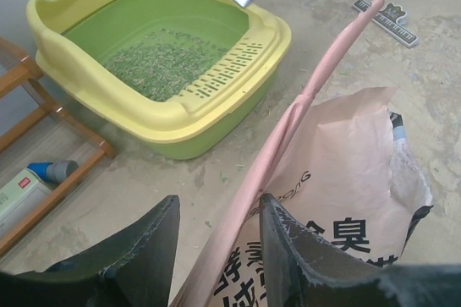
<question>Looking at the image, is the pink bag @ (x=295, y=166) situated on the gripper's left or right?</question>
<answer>right</answer>
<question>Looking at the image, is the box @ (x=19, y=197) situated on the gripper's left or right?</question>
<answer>left</answer>
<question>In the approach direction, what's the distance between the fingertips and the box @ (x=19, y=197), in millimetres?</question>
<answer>142 millimetres</answer>
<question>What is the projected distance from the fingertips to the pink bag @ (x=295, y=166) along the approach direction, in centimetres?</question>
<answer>2.3 centimetres</answer>
